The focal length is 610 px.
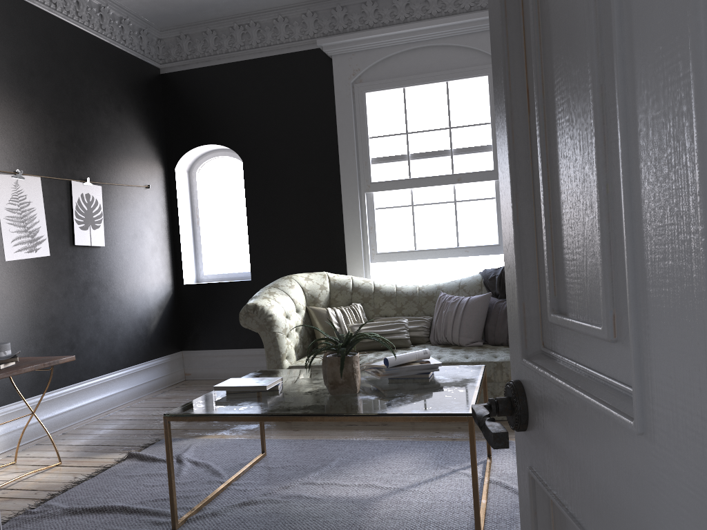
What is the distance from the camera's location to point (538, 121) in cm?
81

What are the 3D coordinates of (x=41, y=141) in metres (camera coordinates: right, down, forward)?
(-2.59, -1.13, 5.07)

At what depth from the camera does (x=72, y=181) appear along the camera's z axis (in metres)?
5.38

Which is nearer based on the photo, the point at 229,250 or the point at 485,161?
the point at 485,161

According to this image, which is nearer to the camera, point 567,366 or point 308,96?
point 567,366

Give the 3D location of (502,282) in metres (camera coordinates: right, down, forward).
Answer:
(1.30, 0.05, 5.32)

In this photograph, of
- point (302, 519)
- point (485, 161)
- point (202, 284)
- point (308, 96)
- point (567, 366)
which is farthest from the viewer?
point (202, 284)

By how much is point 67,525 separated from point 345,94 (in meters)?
4.62

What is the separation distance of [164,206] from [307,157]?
5.62ft

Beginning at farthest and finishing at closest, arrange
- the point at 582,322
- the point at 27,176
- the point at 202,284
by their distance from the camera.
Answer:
the point at 202,284 → the point at 27,176 → the point at 582,322

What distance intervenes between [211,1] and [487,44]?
9.07 ft

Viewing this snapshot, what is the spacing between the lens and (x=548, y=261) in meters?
0.81

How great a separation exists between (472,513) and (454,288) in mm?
2866

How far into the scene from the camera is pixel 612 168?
61 cm

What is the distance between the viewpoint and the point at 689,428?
1.53ft

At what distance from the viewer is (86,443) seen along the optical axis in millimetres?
4570

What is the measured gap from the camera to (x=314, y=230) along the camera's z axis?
6.51 m

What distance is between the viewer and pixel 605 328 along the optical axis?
0.63m

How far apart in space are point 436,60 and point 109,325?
4.05 metres

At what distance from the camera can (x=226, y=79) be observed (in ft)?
21.9

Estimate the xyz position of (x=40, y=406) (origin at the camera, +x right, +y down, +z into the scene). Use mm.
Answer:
(-2489, 1025, 4867)

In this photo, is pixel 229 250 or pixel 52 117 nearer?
pixel 52 117

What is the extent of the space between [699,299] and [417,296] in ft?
17.0
